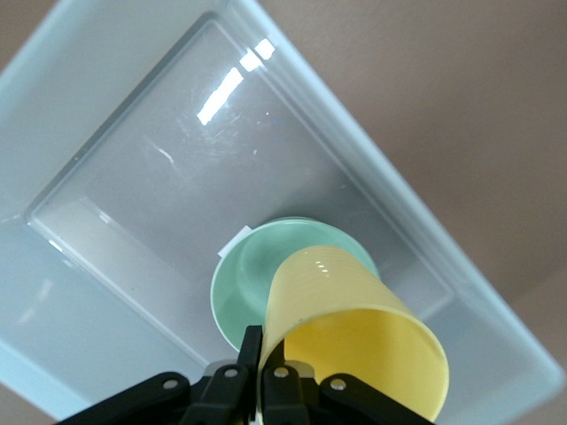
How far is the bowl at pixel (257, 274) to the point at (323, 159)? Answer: roughly 10.6 centimeters
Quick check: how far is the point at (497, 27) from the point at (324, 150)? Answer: roughly 14.1 centimeters
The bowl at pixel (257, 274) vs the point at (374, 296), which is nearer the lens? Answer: the point at (374, 296)
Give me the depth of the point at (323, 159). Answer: roughly 25.6 centimeters
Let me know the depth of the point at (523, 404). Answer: roughly 21.5 centimeters
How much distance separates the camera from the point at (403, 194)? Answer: roughly 26.0 centimeters
